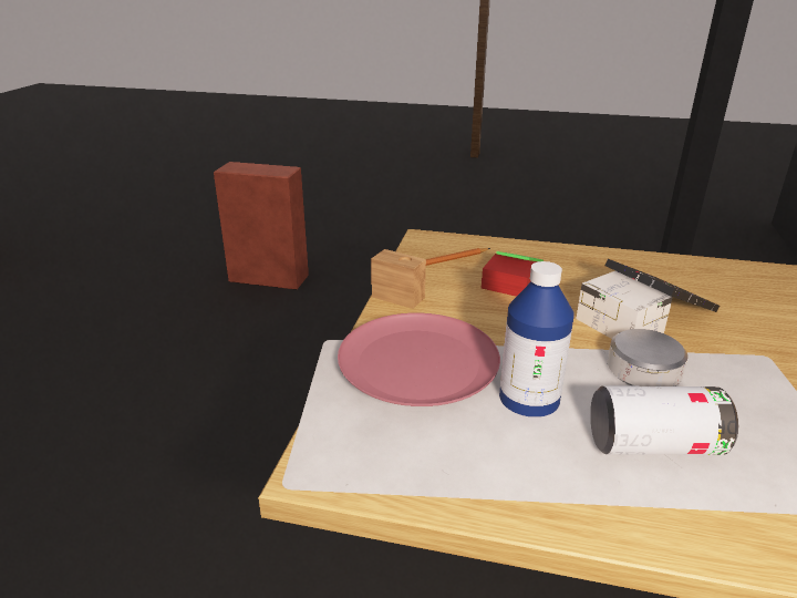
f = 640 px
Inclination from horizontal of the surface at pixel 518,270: 2°
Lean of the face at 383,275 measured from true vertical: 0°
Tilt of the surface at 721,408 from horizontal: 29°
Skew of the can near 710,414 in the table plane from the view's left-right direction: 0°
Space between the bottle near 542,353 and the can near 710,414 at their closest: 37 mm
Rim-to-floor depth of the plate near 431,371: 13 mm
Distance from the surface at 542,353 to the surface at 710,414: 162 mm
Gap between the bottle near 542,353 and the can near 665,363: 79 mm
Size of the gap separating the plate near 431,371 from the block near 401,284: 36 mm
